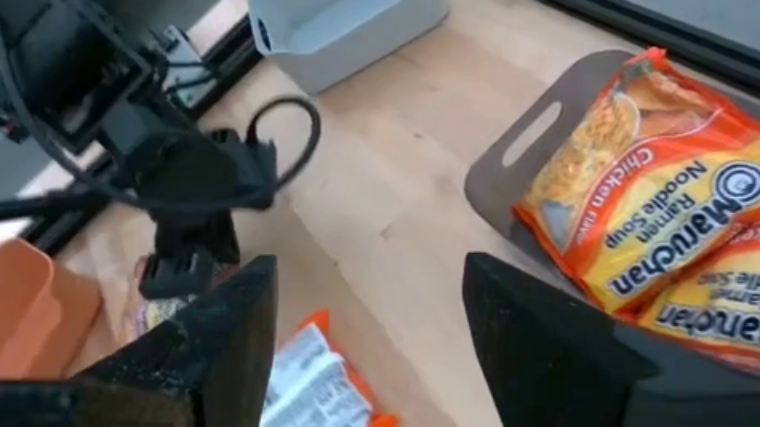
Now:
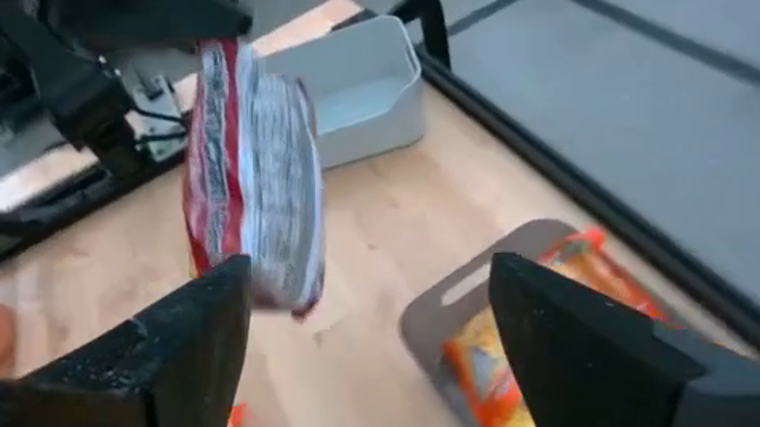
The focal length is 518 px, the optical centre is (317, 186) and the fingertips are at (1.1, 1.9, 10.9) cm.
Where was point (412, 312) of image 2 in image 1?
[473, 180]
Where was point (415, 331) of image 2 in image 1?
[480, 197]
